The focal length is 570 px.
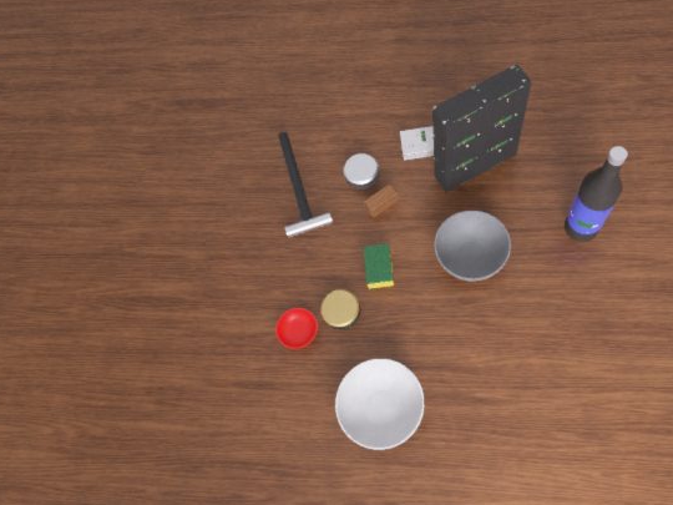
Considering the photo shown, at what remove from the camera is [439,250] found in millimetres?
1254

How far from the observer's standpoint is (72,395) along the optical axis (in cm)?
131.5

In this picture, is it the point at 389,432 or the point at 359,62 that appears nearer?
the point at 389,432

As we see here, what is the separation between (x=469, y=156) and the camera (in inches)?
49.28

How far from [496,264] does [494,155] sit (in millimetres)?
262

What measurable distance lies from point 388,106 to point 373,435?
81.6 centimetres

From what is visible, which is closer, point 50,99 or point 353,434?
point 353,434

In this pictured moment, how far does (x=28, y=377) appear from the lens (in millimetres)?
1352

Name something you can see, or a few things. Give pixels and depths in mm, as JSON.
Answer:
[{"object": "bottle", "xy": [596, 198], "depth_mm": 1073}, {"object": "hammer", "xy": [299, 195], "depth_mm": 1386}, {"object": "can", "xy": [340, 309], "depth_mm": 1244}, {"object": "sponge", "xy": [378, 266], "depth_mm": 1268}]

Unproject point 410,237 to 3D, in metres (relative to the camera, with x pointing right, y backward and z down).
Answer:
(0.174, -1.319, -0.035)

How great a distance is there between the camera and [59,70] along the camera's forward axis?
1.714 meters

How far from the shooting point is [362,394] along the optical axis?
3.904 ft

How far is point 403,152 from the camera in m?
1.381

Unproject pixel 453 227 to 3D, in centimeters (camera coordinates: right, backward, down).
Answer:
(26.5, -127.4, -5.6)

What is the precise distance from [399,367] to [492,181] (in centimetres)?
50.6

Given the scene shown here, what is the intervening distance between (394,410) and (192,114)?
945mm

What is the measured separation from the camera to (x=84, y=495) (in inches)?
48.16
